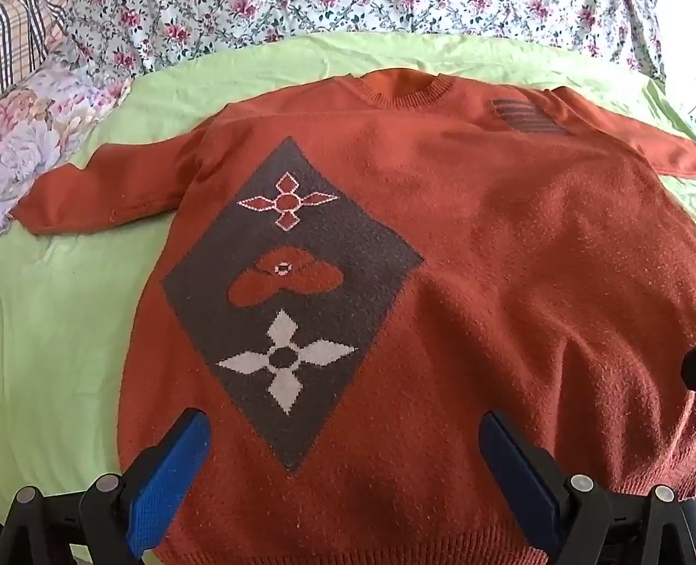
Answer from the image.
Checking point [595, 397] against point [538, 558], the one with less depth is point [538, 558].
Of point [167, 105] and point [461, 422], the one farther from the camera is point [167, 105].
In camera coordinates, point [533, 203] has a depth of 25.6 centimetres.
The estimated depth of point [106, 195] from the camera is 31.8 centimetres.
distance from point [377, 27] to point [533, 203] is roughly 52.6 centimetres
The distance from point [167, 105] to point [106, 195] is 24.3 centimetres.
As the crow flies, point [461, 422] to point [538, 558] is 9.3 centimetres.
